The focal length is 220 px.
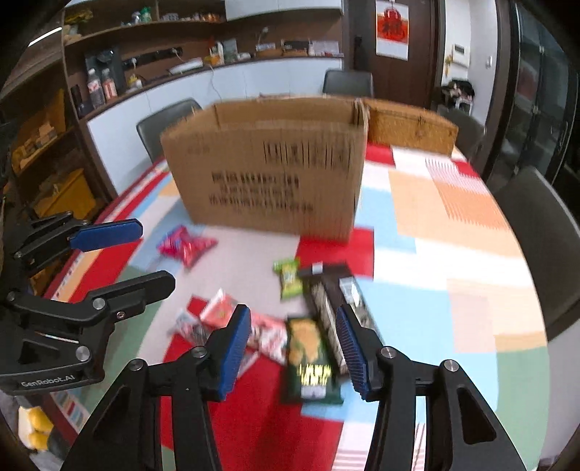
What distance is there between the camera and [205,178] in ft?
0.789

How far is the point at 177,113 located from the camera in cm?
76.9

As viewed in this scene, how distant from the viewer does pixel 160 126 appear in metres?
0.713

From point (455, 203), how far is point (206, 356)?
1.461ft

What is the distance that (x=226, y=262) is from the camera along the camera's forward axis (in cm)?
26.9

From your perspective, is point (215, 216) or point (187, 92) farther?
point (187, 92)

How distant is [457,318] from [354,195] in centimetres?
18.6

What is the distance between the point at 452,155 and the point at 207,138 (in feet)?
2.065

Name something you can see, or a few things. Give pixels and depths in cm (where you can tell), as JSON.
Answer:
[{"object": "small green packet", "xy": [288, 277], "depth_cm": 23.6}, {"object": "pink packet", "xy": [185, 248], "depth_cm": 25.4}, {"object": "long black pack", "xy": [337, 301]}, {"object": "dark green-yellow bag", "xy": [312, 362], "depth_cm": 17.3}, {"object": "red-white packet", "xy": [266, 335], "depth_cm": 19.8}, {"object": "brown cardboard box", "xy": [268, 170], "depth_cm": 21.7}]

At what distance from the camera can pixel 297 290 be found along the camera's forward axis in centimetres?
23.1

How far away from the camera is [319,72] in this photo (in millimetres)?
1445

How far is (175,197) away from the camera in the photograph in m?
0.379

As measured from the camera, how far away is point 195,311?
8.89 inches

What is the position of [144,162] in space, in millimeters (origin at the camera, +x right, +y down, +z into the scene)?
(-792, -461, 927)

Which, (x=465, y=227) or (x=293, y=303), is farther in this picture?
(x=465, y=227)

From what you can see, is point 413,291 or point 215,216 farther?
point 215,216

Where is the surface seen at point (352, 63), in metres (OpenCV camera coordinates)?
(0.587, -1.842, 1.576)

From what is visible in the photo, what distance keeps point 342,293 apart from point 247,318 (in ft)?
0.409
